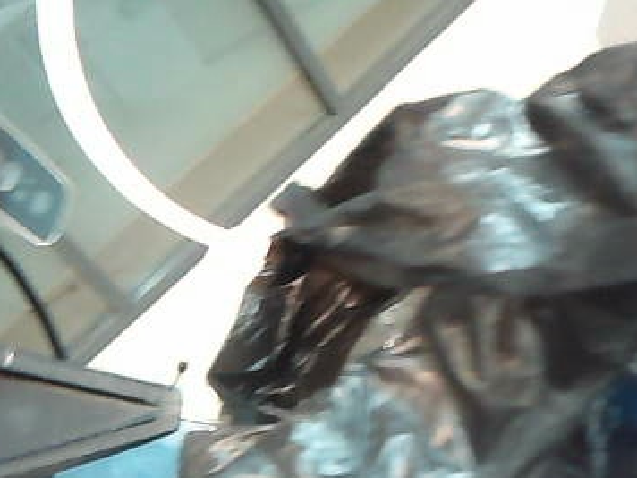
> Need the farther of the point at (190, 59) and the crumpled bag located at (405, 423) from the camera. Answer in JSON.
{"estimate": "point at (190, 59)"}
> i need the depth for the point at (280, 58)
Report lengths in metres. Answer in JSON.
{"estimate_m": 2.979}
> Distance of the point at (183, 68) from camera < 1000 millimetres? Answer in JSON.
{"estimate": false}
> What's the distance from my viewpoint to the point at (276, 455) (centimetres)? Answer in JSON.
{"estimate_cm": 12.2}
